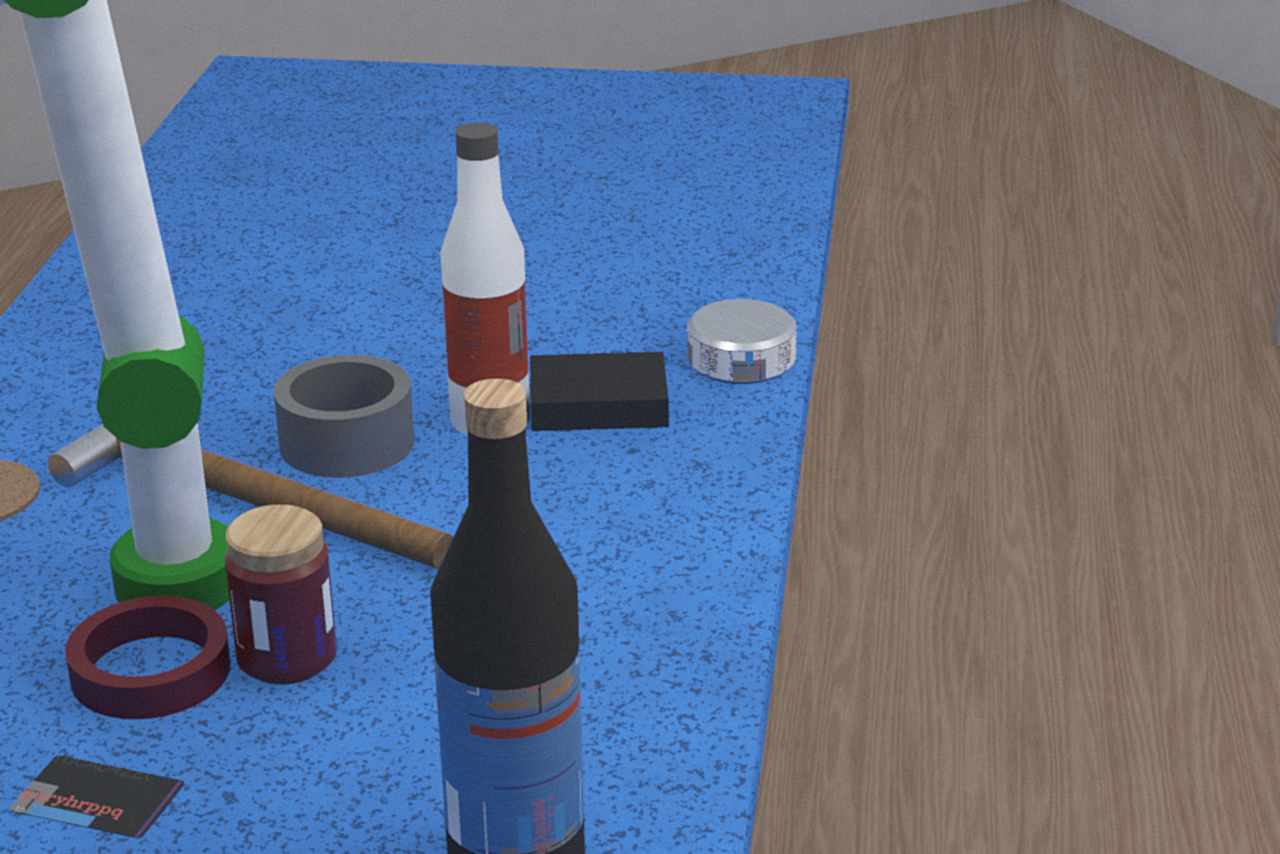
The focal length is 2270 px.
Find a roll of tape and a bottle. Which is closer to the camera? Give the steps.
Roll of tape: at (344, 432), depth ≈ 161.3 cm
Bottle: at (507, 654), depth ≈ 114.0 cm
Compare the depths: 114.0 < 161.3
Closer to the camera: bottle
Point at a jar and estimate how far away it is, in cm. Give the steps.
Location: (280, 594)
Endpoints: (271, 505), (288, 683)
Apparent size = sqrt((288 - 271)^2 + (683 - 505)^2) = 179 px
Real size ≈ 11.1 cm
Depth = focal length * real size / apparent size = 2270 * 11.1 / 179 = 140.8 cm
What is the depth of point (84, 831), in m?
1.290
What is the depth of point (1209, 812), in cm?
244.1
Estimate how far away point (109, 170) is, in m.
1.334
